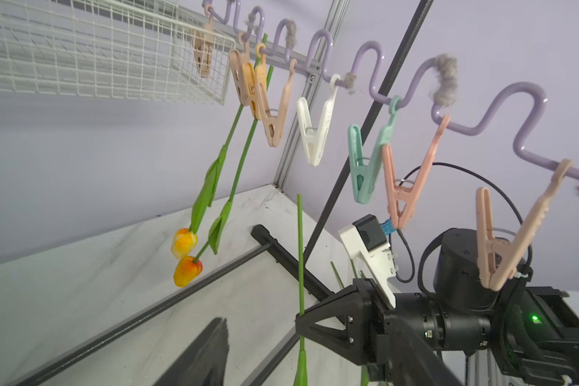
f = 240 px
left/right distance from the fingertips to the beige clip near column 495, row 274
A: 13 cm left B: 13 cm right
B
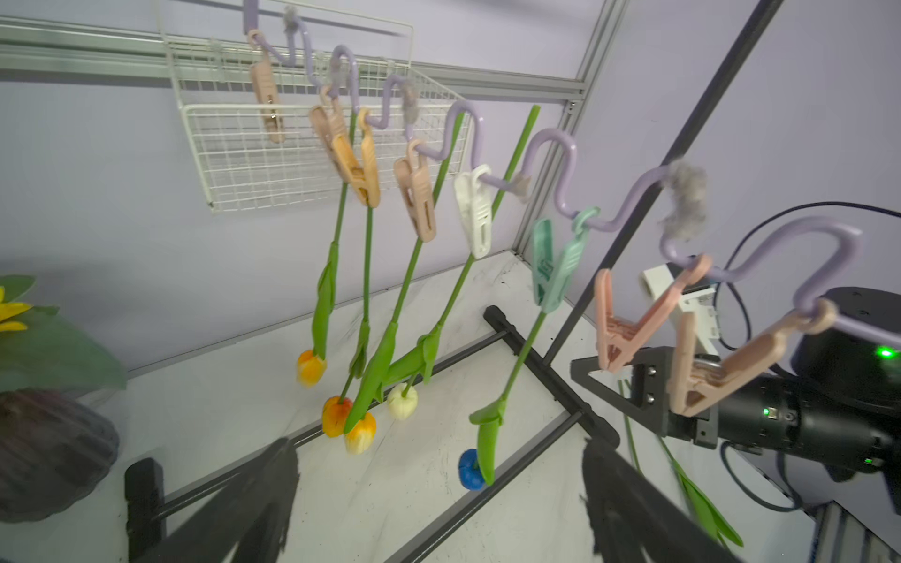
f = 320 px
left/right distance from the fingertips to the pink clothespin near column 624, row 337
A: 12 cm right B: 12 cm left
A
